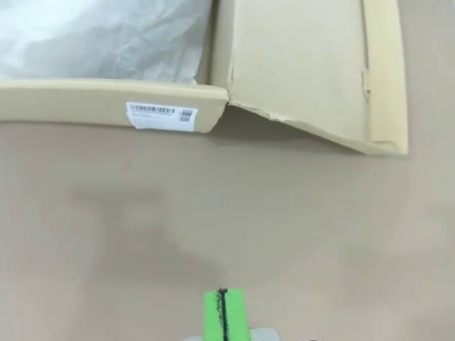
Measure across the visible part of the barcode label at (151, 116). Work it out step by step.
Real size ≈ 5.1 cm
Edge pixels: (127, 115), (194, 119)
Apparent size = √((194 − 127)² + (119 − 115)²) = 67 px
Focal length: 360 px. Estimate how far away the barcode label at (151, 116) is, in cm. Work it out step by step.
Depth = focal length × real size / apparent size = 360 × 5.1 / 67 = 27.4 cm
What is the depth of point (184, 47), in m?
0.29
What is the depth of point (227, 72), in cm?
22.2
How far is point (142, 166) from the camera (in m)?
0.33
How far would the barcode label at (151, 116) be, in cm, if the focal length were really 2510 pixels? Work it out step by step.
Depth = focal length × real size / apparent size = 2510 × 5.1 / 67 = 191.1 cm
